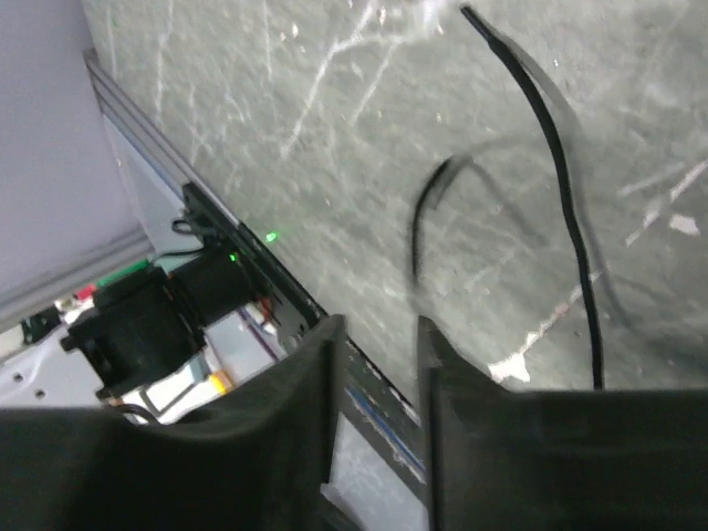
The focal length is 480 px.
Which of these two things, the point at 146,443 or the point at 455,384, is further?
the point at 455,384

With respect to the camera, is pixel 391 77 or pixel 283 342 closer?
pixel 391 77

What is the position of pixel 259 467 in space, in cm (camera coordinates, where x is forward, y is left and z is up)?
(5.9, 1.1, -2.4)

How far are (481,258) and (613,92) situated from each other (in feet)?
0.33

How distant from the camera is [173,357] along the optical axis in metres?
0.41

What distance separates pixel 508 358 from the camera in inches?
9.87

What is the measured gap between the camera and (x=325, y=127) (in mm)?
275

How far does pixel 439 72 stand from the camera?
194 millimetres

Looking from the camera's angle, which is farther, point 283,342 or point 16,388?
point 283,342

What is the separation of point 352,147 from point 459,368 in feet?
0.63

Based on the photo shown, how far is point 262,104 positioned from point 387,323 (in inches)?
6.54

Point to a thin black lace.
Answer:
(556, 145)

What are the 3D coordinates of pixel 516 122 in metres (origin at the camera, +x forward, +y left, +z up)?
(0.178, -0.062, 0.055)

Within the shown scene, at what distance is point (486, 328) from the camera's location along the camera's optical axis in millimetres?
252

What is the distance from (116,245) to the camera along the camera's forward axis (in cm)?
74.3

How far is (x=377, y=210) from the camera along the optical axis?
0.904 feet

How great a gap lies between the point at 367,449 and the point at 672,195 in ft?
1.33

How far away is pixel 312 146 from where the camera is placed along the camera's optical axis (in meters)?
0.29
